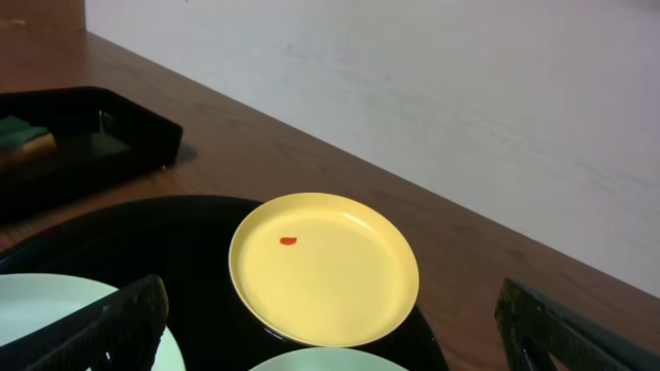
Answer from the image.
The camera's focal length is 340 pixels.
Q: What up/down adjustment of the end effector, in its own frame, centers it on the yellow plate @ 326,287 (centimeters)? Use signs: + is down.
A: 15
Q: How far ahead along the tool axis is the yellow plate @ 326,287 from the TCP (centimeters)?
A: 18
